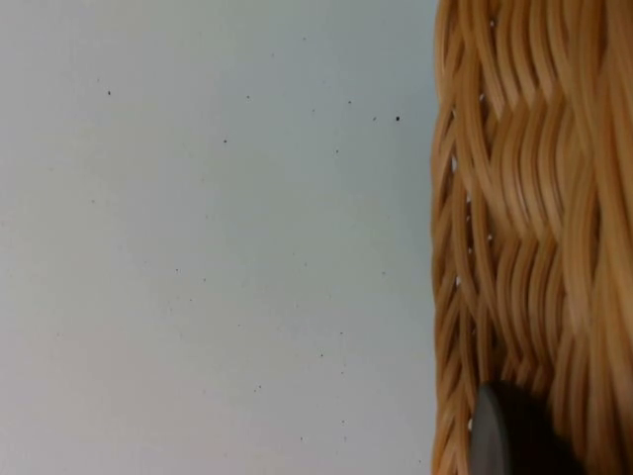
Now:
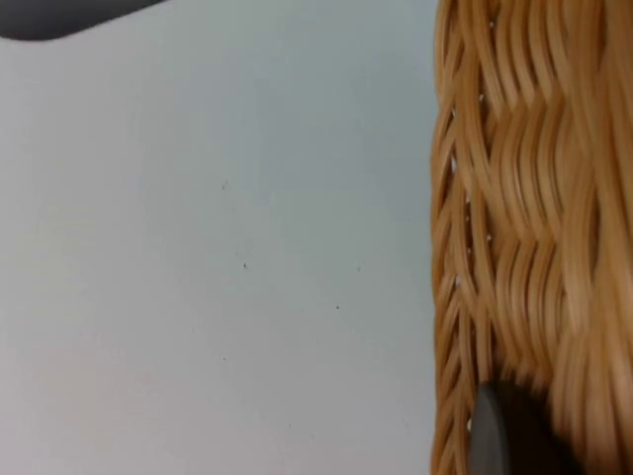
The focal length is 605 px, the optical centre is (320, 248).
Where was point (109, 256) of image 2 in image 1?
out of view
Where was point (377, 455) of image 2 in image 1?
[276, 300]
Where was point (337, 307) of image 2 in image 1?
[225, 146]
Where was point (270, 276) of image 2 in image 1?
[143, 112]
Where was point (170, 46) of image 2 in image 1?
out of view
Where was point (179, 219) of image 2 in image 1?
[22, 44]
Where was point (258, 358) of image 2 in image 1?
[137, 206]
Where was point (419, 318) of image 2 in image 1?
[318, 156]
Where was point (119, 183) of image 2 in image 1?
out of view
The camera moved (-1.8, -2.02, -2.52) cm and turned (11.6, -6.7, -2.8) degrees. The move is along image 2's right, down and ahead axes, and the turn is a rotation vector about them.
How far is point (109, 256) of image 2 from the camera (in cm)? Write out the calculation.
Match in image 1: out of view, so can't triangulate
Depth ≈ 28.1 cm
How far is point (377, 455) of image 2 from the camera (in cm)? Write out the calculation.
Match in image 1: (276, 300)
Lens distortion: small
Corrected for the turn = (276, 300) rotated by (-11.6, 6.7, 2.8) degrees = (341, 427)
Shift in x = 341 - 377 = -36 px
Pixels from centre = 341 - 320 = 21 px
Depth = (focal length * move right - pixels from centre * move ahead) / shift = (605 * (-1.8) - 21 * (-2.52)) / (-36) = (-1089 - (-52.92)) / (-36) = -1036.08 / (-36) = 28.8 cm
